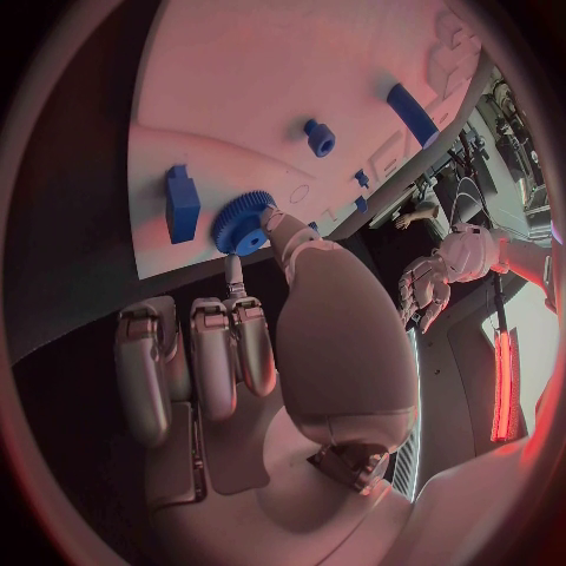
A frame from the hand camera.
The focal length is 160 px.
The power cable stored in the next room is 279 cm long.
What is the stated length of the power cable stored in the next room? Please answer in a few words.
279 cm
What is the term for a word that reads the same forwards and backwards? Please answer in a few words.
A palindrome.
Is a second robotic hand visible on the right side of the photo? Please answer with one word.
Yes
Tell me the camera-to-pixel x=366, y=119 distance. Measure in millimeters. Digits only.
98
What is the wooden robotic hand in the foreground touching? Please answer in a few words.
The hand is not wooden; it touches a toothed part.
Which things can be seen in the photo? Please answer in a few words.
Robotic hands, blue plastic parts, a pale board and a glowing red light.
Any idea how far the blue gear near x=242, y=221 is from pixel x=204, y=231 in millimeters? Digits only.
35
